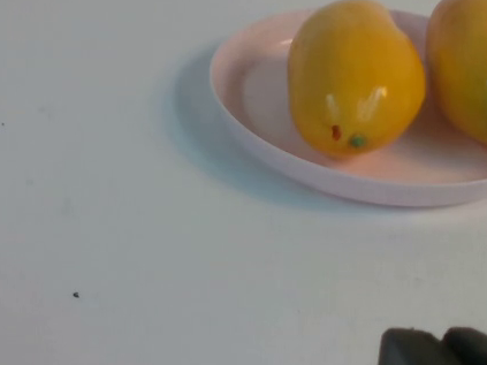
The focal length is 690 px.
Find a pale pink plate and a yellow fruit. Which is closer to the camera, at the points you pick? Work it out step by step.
Pale pink plate: pixel (434, 166), depth ~ 34.9 cm
Yellow fruit: pixel (355, 69), depth ~ 31.5 cm
Depths: 31.5 < 34.9
Answer: yellow fruit
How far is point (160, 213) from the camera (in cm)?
32.2
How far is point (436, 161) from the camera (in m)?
0.351
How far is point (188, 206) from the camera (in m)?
0.325
